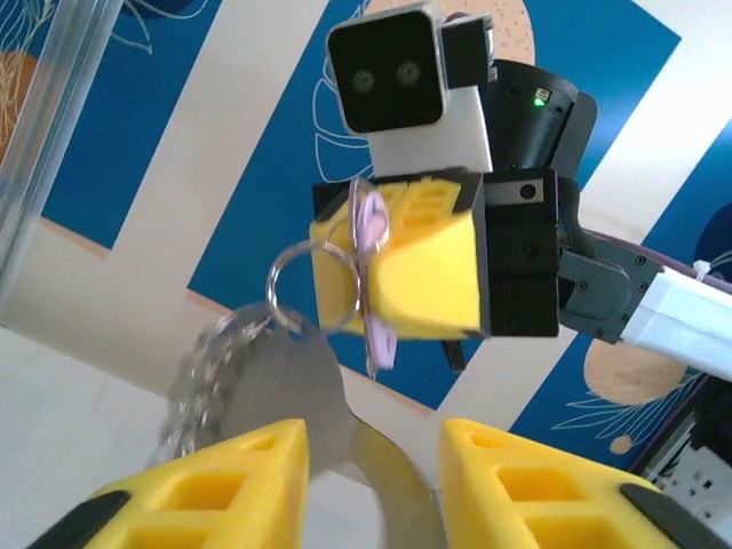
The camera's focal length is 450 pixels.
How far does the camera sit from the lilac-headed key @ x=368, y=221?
117 mm from the camera.
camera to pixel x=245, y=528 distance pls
The camera is 57 mm from pixel x=245, y=528.
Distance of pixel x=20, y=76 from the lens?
499 mm.
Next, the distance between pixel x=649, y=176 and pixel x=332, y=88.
Around 459 mm, point to point.
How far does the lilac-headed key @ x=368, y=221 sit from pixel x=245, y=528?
About 77 mm, straight-line.
